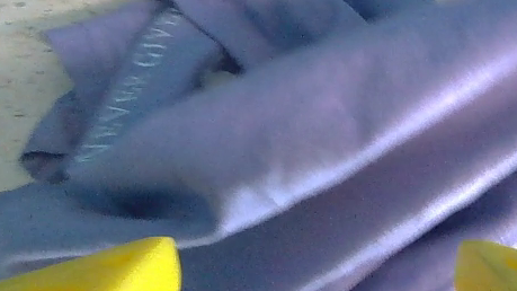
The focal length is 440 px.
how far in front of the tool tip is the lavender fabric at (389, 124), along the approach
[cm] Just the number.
3.1
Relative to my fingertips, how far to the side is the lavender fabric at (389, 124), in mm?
19 to the right
